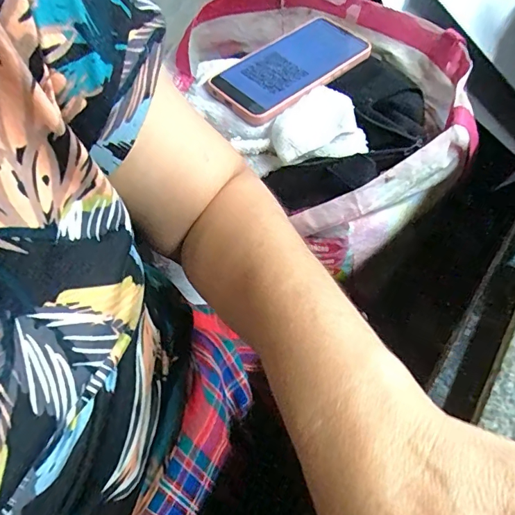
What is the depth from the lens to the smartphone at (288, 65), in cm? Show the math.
Edge pixels: (231, 109), (353, 33)
Real size across the line of sight ≈ 14.6 cm
Size in the image = √((353 − 231)² + (109 − 33)²) = 144 px
Focal length ≈ 440 px
Depth = focal length × real size / size in the image = 440 × 14.6 / 144 = 44.6 cm
